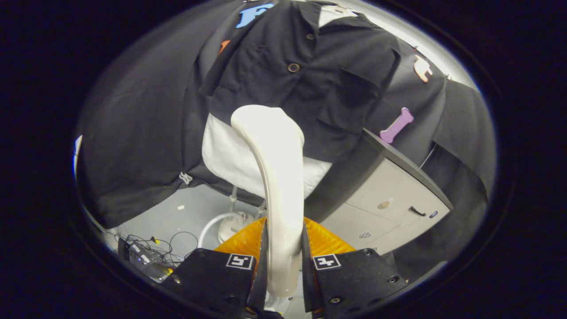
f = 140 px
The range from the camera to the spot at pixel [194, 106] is 734 mm.
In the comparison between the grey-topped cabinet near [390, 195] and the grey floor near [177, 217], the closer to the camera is the grey-topped cabinet.
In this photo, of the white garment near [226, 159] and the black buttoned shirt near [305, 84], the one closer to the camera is the black buttoned shirt.
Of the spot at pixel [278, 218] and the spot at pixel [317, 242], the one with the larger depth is the spot at pixel [278, 218].
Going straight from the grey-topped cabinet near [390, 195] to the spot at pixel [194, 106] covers 1112 mm.
